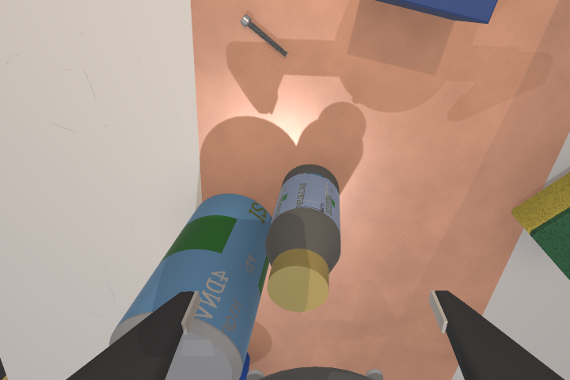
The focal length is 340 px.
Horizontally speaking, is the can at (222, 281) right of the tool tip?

No

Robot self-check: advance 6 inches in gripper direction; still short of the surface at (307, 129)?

No

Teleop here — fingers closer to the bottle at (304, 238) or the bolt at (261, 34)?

bottle

